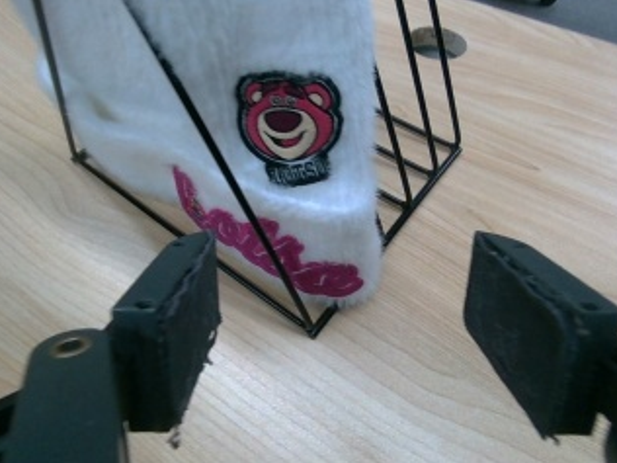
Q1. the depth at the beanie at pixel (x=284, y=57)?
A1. 13.3 centimeters

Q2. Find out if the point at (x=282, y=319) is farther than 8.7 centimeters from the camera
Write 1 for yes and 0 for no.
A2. 1

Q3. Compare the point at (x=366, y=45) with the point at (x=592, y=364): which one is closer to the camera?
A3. The point at (x=592, y=364)

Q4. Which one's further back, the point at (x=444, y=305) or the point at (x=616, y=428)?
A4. The point at (x=444, y=305)

